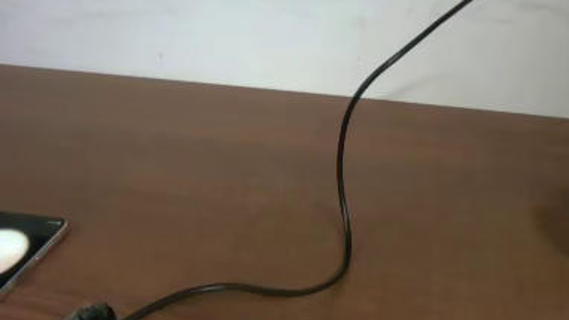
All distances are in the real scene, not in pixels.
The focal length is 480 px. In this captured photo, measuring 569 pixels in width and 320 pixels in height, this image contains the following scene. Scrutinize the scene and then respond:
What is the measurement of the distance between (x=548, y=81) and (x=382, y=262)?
0.35 m

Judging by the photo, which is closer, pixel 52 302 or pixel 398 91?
pixel 52 302

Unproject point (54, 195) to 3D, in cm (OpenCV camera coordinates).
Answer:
(-19.7, 3.1, 45.0)

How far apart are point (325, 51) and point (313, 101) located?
0.07m

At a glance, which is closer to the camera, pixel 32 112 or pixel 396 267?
pixel 396 267

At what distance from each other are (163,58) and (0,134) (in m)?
0.21

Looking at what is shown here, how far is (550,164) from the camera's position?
46.6 centimetres

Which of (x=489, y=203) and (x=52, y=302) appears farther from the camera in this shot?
(x=489, y=203)

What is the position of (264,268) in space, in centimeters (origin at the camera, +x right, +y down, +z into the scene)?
(-1.3, 7.9, 35.7)

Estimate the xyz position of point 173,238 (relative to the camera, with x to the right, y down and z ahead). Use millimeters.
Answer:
(-84, 61, 392)

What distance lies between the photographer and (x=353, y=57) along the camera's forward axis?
0.60 m

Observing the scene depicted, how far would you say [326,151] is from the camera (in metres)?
0.51

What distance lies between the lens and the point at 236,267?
1.179 feet

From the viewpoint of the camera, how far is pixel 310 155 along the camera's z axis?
49.6 cm

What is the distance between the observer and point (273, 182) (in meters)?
0.46

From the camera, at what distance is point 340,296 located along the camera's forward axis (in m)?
0.33

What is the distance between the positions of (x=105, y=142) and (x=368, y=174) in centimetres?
27.7

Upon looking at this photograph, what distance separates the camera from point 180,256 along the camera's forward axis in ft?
1.22

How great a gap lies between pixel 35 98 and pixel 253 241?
39.9cm

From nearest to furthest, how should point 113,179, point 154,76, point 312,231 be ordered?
point 312,231 < point 113,179 < point 154,76

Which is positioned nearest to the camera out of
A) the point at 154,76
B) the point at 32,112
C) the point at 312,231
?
the point at 312,231

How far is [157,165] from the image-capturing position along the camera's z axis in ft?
1.60

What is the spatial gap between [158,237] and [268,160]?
142mm
